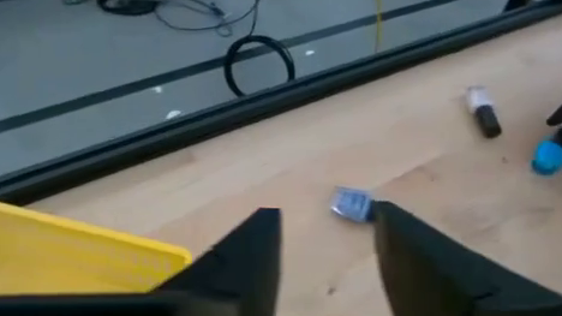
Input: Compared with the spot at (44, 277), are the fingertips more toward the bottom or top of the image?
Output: top
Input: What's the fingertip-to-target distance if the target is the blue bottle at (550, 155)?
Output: roughly 32.3 cm
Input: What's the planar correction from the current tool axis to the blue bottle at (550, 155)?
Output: right by 22.0 cm; down by 6.9 cm
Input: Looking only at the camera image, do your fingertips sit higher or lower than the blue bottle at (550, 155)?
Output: lower
